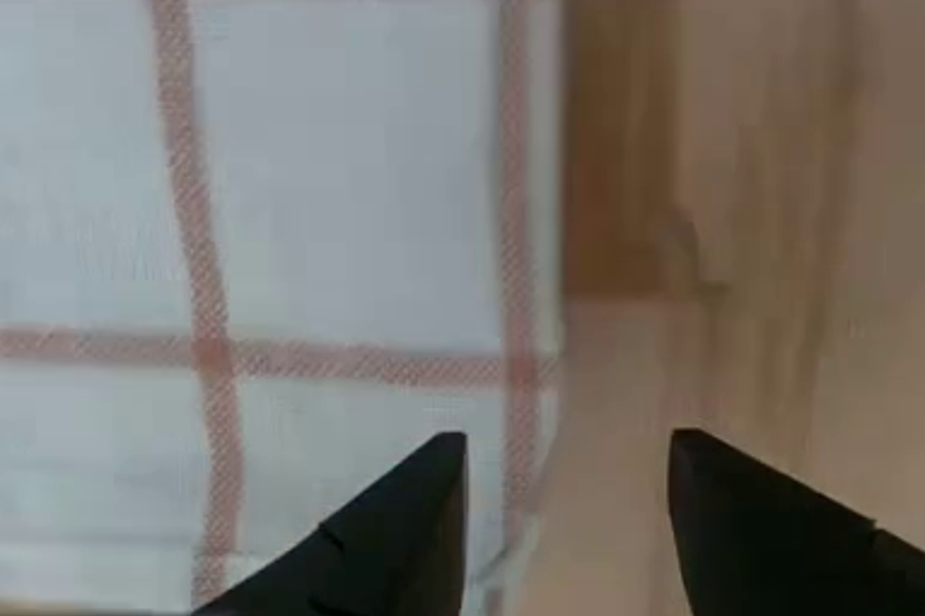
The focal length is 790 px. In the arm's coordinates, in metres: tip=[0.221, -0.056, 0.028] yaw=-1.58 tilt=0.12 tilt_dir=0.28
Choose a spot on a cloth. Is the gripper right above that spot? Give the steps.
Cloth: pixel (143, 131)
Going straight down, the gripper lands at: (567, 384)
Error right in the picture ≈ -0.075 m
Error up in the picture ≈ 0.048 m
Picture right, in the arm's axes = (cos(yaw), sin(yaw)) = (cos(-1.58), sin(-1.58)) = (-0.009, -1.000)
Picture up, in the arm's axes = (-sin(yaw), cos(yaw)) = (1.000, -0.009)
Move = error right × picture right + error up × picture up = -0.075 × (-0.009, -1.000) + 0.048 × (1.000, -0.009) = (0.049, 0.075) m
Target = tip + move = (0.221, -0.056) + (0.049, 0.075) = (0.270, 0.019) m
Length of the move = √(0.049² + 0.075²) = 0.090 m
Lined up (within 0.02 m)? 0.090 ≥ 0.02, so no
